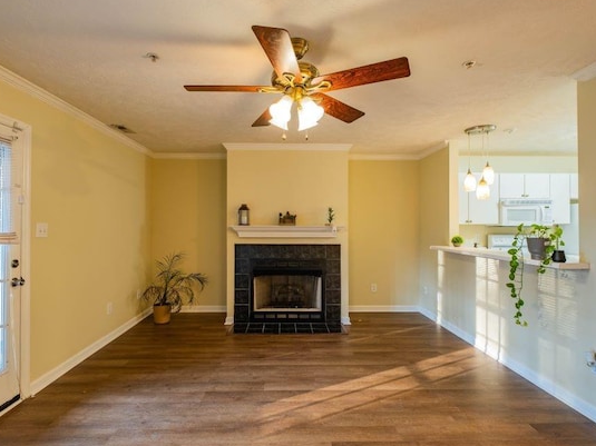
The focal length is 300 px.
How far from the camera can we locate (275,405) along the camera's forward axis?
7.30 ft

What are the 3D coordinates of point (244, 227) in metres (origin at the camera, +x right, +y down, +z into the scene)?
(-0.71, 0.06, 3.95)

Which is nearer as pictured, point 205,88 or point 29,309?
point 205,88

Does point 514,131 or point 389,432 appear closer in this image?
point 389,432

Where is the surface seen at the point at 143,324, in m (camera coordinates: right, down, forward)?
(-2.09, 1.37, 3.99)

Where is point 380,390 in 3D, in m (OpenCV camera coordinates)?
(0.66, 1.36, 2.45)

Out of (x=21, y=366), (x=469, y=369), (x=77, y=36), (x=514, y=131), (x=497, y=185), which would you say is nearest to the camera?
(x=77, y=36)

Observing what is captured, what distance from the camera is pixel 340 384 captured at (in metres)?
2.55

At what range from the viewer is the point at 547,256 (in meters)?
2.35

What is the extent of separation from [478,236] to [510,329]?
2.01m

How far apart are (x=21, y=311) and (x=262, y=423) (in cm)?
198

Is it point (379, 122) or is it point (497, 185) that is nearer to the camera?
point (379, 122)

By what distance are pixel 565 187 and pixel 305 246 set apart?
370 cm

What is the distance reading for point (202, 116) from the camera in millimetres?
2965

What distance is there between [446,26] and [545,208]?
3.77 metres

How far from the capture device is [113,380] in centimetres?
254

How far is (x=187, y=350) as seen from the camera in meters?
3.17

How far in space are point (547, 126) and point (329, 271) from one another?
2.91 meters

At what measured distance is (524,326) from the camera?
2764 mm

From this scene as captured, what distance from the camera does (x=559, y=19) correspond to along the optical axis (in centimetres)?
165

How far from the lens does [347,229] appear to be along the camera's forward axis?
416cm

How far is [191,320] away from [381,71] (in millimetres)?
3850

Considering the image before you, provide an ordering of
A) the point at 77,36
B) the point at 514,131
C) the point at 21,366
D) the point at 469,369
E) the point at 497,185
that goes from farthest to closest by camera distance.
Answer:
1. the point at 497,185
2. the point at 514,131
3. the point at 469,369
4. the point at 21,366
5. the point at 77,36
